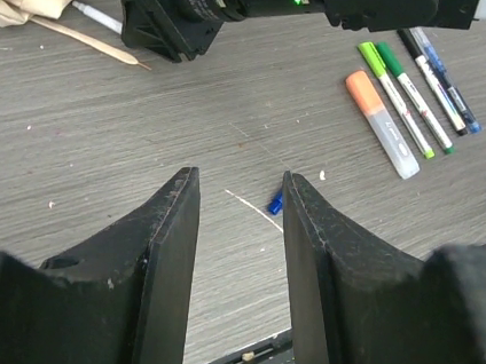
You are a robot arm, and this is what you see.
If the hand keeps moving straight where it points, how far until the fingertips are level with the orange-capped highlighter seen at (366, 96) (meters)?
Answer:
0.230 m in the pointing direction.
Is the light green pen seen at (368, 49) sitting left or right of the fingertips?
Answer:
Right, I think.
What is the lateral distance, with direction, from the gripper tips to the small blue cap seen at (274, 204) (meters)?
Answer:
My estimate is 0.027 m to the right.
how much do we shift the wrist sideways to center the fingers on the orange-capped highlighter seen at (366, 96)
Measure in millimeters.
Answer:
Best guess: 123 mm to the right.
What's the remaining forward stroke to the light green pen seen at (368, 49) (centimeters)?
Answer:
28.9 cm in the pointing direction.
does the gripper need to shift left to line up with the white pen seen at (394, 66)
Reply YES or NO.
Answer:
NO
